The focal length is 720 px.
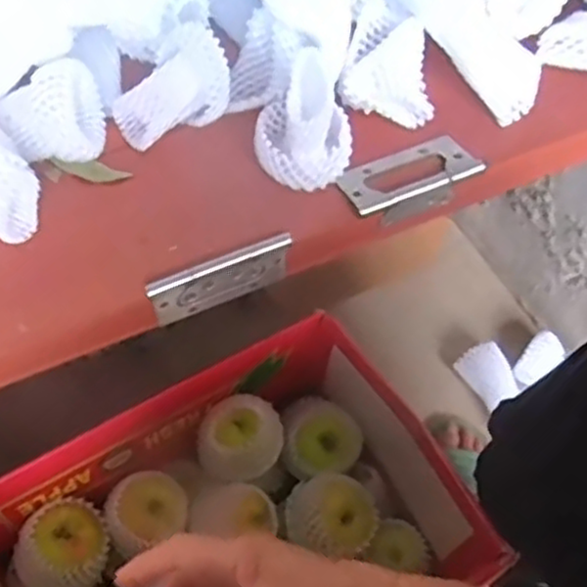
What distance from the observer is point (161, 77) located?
0.51m

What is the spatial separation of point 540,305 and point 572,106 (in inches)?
14.65

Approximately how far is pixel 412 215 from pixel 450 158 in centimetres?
4.8

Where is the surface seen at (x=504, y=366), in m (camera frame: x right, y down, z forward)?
(0.242, 0.086, 0.856)

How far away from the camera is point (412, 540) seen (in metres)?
0.64

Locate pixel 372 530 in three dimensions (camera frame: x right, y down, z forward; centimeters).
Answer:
(6.8, 20.6, 61.9)

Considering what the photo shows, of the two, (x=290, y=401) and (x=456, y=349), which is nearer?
(x=290, y=401)

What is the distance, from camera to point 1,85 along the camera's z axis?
0.52 m

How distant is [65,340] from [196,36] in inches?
8.97

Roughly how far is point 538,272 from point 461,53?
0.40 m

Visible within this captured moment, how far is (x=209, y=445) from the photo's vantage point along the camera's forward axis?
0.62 m

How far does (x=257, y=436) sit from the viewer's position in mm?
621

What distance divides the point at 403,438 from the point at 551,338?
30.8 cm

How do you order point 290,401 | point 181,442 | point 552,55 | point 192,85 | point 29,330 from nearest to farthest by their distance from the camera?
point 29,330 < point 192,85 < point 552,55 < point 181,442 < point 290,401

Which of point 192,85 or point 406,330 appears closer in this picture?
point 192,85

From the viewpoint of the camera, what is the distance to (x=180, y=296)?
485 mm

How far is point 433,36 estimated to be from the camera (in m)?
0.56

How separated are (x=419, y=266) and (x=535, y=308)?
6.18 inches

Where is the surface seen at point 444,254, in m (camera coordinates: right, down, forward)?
(0.200, -0.049, 0.998)

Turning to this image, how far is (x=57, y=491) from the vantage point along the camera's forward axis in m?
0.61

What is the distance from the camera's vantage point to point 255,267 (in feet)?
1.62

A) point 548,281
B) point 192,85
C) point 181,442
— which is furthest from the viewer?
point 548,281

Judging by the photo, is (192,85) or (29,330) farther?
(192,85)
